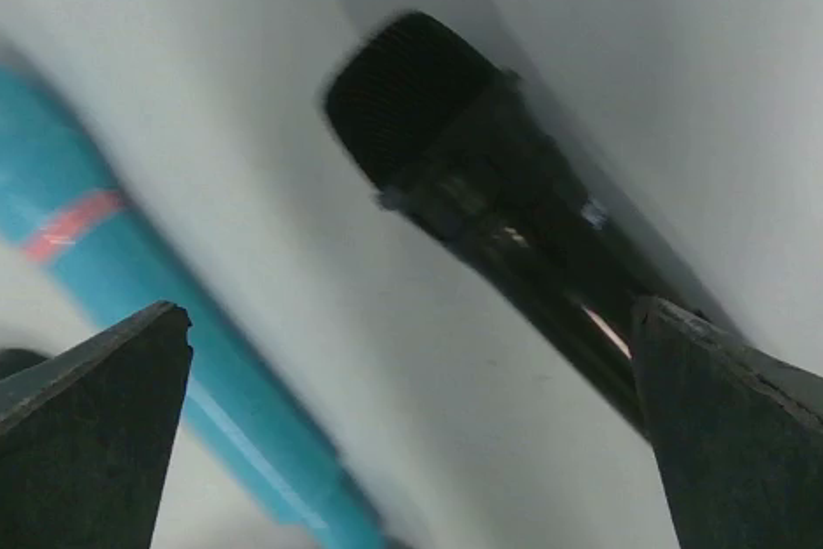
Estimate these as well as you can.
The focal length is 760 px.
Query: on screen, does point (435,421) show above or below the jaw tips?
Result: below
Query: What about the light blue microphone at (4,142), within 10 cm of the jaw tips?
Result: no
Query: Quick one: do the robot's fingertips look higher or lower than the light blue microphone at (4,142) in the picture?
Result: lower
